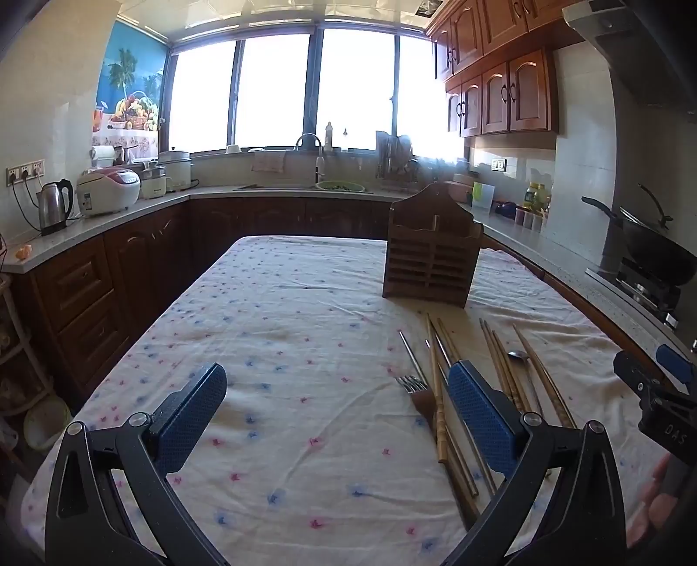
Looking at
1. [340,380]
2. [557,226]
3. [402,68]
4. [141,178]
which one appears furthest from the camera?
[402,68]

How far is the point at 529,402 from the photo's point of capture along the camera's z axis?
0.696 feet

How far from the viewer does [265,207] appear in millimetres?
1401

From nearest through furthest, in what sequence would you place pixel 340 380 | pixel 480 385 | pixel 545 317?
pixel 480 385, pixel 340 380, pixel 545 317

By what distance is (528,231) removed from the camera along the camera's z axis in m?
0.915

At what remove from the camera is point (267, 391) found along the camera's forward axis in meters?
0.230

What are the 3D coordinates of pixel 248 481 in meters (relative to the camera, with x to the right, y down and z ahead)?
(-0.061, 0.137, 0.145)

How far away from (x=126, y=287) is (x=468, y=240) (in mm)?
1213

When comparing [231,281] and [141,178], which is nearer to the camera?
[231,281]

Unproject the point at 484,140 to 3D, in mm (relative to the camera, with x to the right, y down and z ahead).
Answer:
(999, -971, 1406)

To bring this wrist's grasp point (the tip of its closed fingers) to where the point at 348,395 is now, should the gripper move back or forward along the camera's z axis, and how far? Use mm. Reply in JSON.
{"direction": "forward", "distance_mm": 102}

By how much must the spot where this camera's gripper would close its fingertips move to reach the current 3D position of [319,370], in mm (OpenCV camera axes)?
(-16, 51, 133)

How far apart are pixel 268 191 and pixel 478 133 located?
1.284m

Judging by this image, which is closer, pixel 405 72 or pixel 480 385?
pixel 480 385

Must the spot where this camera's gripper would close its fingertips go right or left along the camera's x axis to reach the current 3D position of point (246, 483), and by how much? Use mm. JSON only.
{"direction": "left", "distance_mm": 62}

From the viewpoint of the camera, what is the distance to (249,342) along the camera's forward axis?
0.971 feet

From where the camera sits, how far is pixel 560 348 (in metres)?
0.292

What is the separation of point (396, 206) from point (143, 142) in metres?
2.224

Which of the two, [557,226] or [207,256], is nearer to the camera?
[557,226]

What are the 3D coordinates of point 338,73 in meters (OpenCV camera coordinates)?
(0.027, -1.694, 1.658)

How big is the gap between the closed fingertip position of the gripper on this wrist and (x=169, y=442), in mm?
88

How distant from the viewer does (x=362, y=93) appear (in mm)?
1731

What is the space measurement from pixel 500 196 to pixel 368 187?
92.6cm

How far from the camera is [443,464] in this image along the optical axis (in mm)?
163

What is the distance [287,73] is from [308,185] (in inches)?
41.19

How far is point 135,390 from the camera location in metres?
0.198

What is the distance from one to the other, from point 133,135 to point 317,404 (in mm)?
2290
